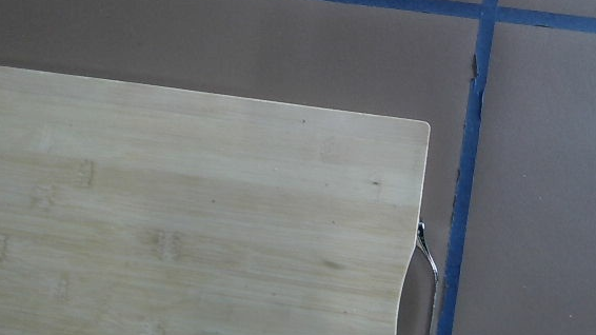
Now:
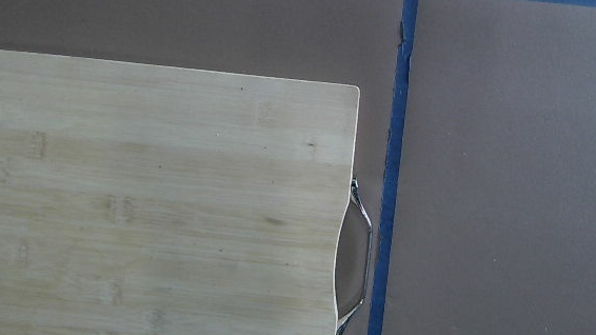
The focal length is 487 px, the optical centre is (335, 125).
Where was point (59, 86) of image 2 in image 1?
[112, 112]
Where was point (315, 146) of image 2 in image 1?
[380, 185]
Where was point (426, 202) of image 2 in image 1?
[497, 250]
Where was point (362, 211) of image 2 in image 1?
[428, 257]
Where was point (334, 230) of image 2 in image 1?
[397, 277]
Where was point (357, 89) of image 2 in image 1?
[427, 125]
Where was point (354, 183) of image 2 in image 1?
[421, 227]
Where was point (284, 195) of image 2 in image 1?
[345, 237]
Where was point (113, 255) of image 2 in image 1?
[159, 295]
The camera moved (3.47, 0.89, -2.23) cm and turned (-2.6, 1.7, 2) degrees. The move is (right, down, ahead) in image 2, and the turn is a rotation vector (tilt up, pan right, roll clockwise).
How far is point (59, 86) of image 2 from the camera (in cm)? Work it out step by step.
Match in image 1: (112, 112)
Lens distortion: small
With the camera's turn undone = (112, 112) rotated by (2.6, -1.7, -2) degrees = (93, 98)
Disparity in x = 93 − 59 = 34 px
Pixels from centre = 93 − 335 = -242 px
Depth = (focal length × move right − pixels from centre × move ahead) ÷ disparity = (487 × 3.47 − (-242) × (-2.23)) ÷ 34 = (1689.89 − 539.66) ÷ 34 = 1150.23 ÷ 34 = 33.8 cm
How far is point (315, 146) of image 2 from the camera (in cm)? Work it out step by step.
Match in image 1: (380, 185)
Lens distortion: small
With the camera's turn undone = (380, 185) rotated by (2.6, -1.7, -2) degrees = (367, 161)
Disparity in x = 367 − 315 = 52 px
Pixels from centre = 367 − 335 = 32 px
Depth = (focal length × move right − pixels from centre × move ahead) ÷ disparity = (487 × 3.47 − 32 × (-2.23)) ÷ 52 = (1689.89 − (-71.36)) ÷ 52 = 1761.25 ÷ 52 = 33.9 cm
